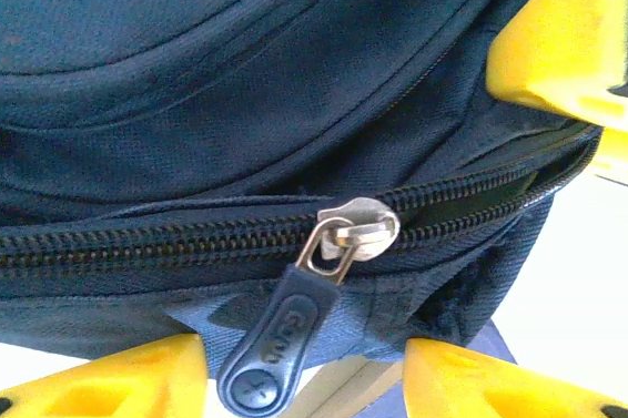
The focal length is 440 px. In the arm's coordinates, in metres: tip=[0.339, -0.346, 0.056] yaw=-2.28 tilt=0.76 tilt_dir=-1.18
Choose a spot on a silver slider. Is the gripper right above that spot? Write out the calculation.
Silver slider: pixel (354, 226)
Where the gripper would land: (306, 359)
Gap right in the picture ~ -0.002 m
Gap up in the picture ~ 0.026 m
Picture right, in the arm's axes = (cos(yaw), sin(yaw)) = (cos(-2.28), sin(-2.28)) = (-0.651, -0.759)
Picture up, in the arm's axes = (-sin(yaw), cos(yaw)) = (0.759, -0.651)
Move = gap right * picture right + gap up * picture up = -0.002 * (-0.651, -0.759) + 0.026 * (0.759, -0.651) = (0.021, -0.015) m
New position = tip + move = (0.339, -0.346) + (0.021, -0.015) = (0.360, -0.361) m
Length of the move = sqrt(0.021**2 + (-0.015)**2) = 0.026 m
Lined up (within 0.02 m)? 0.026 >= 0.02, so no
